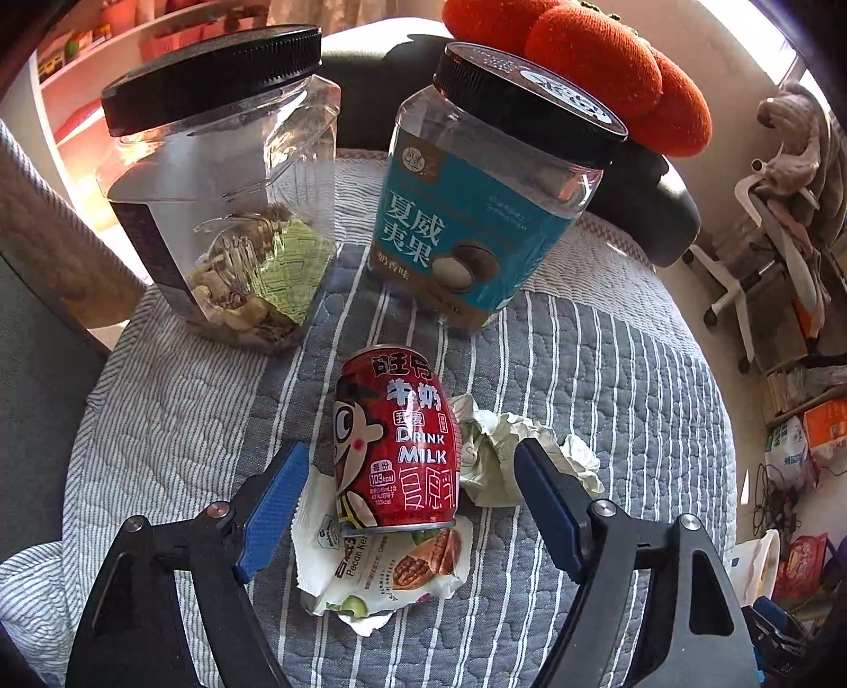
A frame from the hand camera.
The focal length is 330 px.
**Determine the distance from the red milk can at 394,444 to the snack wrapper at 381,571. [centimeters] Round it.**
7 cm

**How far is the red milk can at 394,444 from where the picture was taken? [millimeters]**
123 mm

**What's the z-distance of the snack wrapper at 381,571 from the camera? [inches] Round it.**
5 in

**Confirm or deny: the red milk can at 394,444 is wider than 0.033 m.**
Yes

